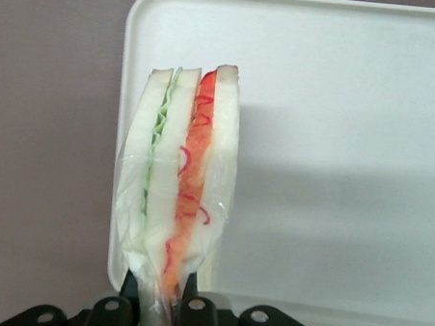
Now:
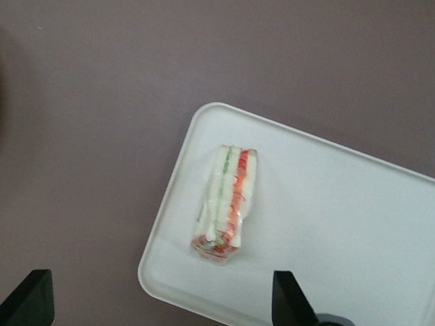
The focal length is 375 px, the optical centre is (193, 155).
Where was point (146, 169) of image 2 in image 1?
[82, 122]
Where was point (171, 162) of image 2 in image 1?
[116, 102]
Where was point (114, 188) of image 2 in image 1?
[45, 162]
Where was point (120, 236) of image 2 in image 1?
[74, 228]
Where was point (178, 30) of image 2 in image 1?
out of view
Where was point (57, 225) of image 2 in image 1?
out of view
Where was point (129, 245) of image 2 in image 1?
[90, 238]
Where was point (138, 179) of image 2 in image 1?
[75, 141]
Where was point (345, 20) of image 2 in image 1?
out of view
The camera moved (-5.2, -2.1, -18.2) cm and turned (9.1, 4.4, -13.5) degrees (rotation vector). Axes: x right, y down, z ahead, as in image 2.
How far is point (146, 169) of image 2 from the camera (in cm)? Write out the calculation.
In image 1: (82, 122)
Lens distortion: small
Without the rotation = (82, 122) rotated by (-9.1, -4.4, 13.5) degrees = (55, 152)
Disparity in x = 55 - 146 = -91 px
Pixels from centre = 55 - 193 = -138 px
Depth = (focal length · move right - pixels from centre · move ahead) / disparity = (375 · (-5.2) - (-138) · (-18.2)) / (-91) = (-1950 - 2511.6) / (-91) = -4461.6 / (-91) = 49.0 cm
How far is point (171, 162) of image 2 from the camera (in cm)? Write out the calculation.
In image 1: (116, 102)
Lens distortion: small
Without the rotation = (116, 102) rotated by (-9.1, -4.4, 13.5) degrees = (95, 141)
Disparity in x = 95 - 171 = -76 px
Pixels from centre = 95 - 193 = -98 px
Depth = (focal length · move right - pixels from centre · move ahead) / disparity = (375 · (-5.2) - (-98) · (-18.2)) / (-76) = (-1950 - 1783.6) / (-76) = -3733.6 / (-76) = 49.1 cm
